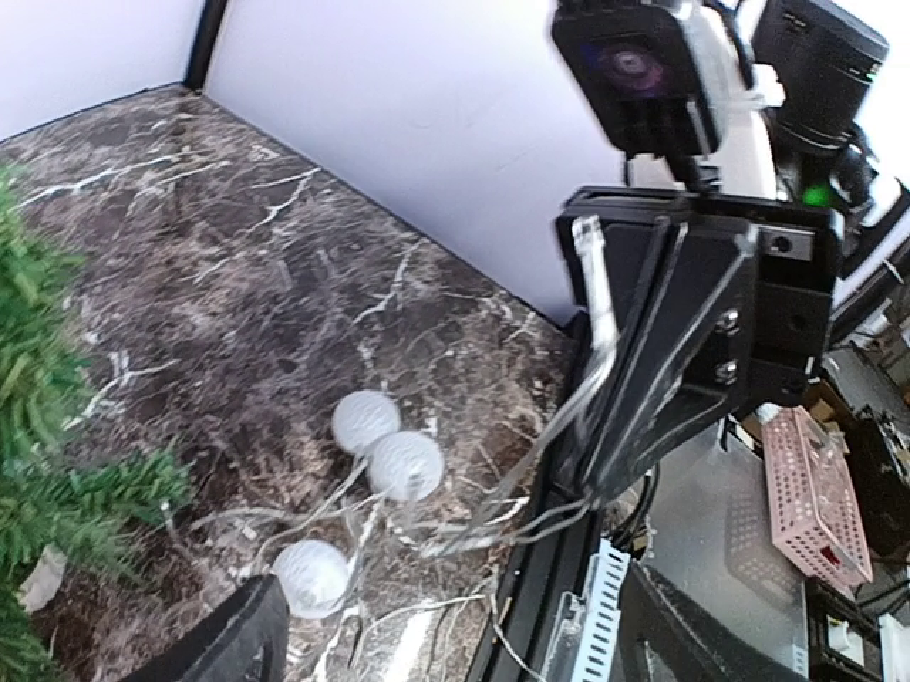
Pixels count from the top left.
1. Looking at the picture, would you say the white woven ball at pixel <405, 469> is left or right of the pink basket at pixel <822, 540>?
Left.
2. Is the white woven ball too wide for fingers limited to a 11 cm opening?
No.
